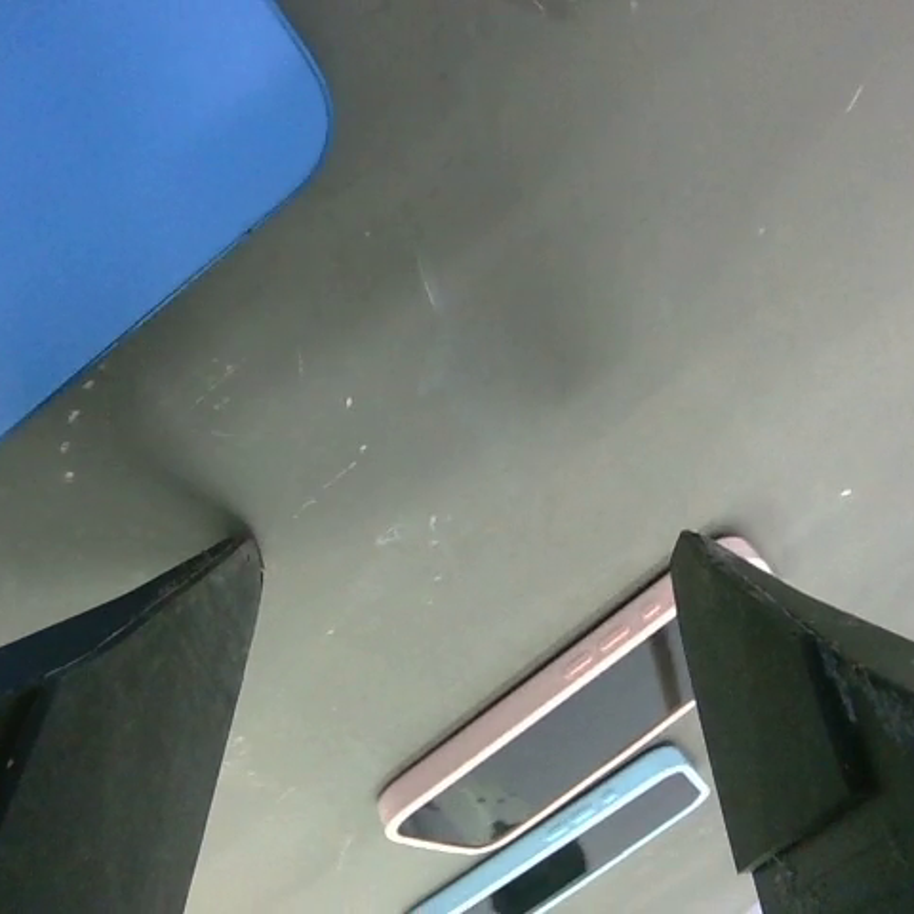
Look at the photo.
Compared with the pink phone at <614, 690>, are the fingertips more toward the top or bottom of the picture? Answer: top
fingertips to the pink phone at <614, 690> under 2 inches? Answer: no
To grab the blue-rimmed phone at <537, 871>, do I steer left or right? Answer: right
